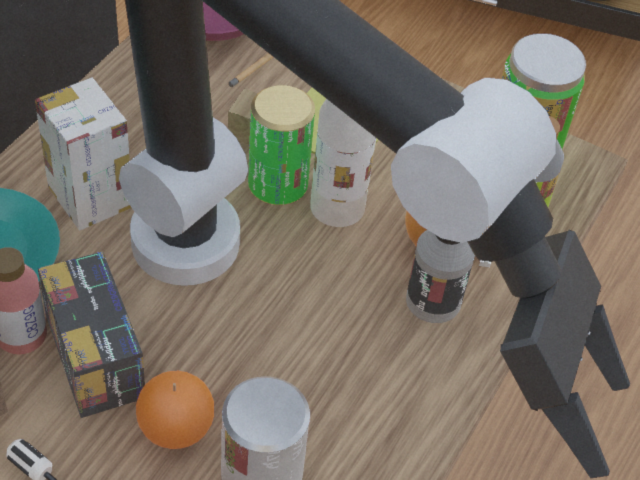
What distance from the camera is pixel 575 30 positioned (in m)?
2.880

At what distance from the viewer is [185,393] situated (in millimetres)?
1064

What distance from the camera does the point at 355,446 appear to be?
3.661 feet

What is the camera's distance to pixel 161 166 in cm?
111.8

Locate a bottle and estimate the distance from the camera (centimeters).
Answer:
(340, 168), 121.5 centimeters

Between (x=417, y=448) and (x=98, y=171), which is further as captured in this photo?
(x=98, y=171)

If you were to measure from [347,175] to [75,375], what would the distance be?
0.348 metres

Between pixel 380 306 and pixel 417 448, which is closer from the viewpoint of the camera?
pixel 417 448

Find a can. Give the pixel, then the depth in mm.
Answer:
(264, 431), 993 mm

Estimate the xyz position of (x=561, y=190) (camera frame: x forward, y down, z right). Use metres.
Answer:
(1.343, -0.056, 0.271)

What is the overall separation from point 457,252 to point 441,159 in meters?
0.318

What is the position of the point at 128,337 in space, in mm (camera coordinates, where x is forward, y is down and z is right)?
(1082, 88, -173)

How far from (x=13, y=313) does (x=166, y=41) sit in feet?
0.968

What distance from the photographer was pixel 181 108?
1.067m

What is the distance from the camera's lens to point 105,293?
111.1 centimetres

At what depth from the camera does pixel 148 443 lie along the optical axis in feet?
3.616

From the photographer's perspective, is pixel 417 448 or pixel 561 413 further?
pixel 417 448

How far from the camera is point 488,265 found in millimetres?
1258

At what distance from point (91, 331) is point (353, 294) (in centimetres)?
28.3
